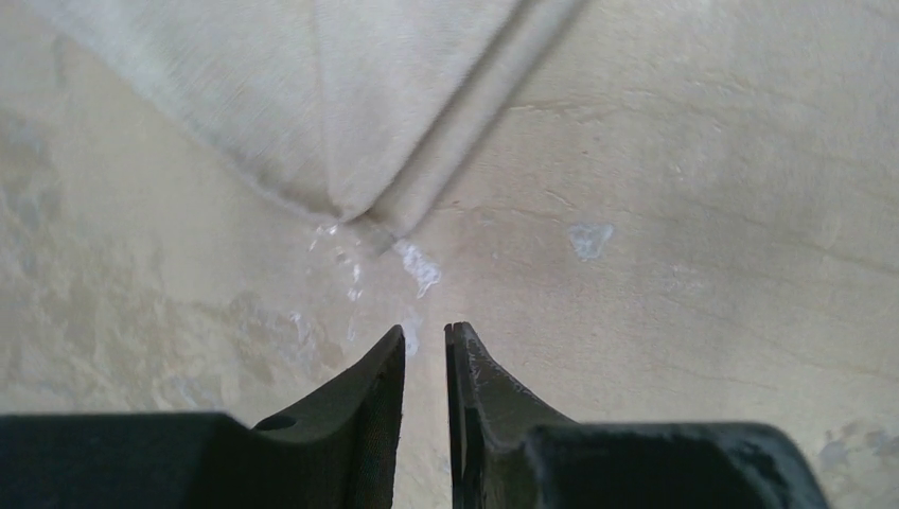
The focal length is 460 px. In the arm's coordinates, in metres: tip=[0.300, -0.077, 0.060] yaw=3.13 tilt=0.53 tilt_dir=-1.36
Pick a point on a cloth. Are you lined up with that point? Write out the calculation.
Cloth: pixel (341, 92)
Where the gripper would land: (452, 282)
Offset right in the picture ≈ -0.043 m
Offset up in the picture ≈ 0.076 m
Picture right, in the arm's axes = (cos(yaw), sin(yaw)) = (cos(3.13), sin(3.13)) = (-1.000, 0.012)
Picture up, in the arm's axes = (-sin(yaw), cos(yaw)) = (-0.012, -1.000)
Move = offset right × picture right + offset up × picture up = -0.043 × (-1.000, 0.012) + 0.076 × (-0.012, -1.000) = (0.042, -0.077) m
Target = tip + move = (0.300, -0.077) + (0.042, -0.077) = (0.342, -0.154) m
Distance to move = √(0.042² + (-0.077)²) = 0.088 m
Lined up (within 0.02 m)? 0.088 ≥ 0.02, so no
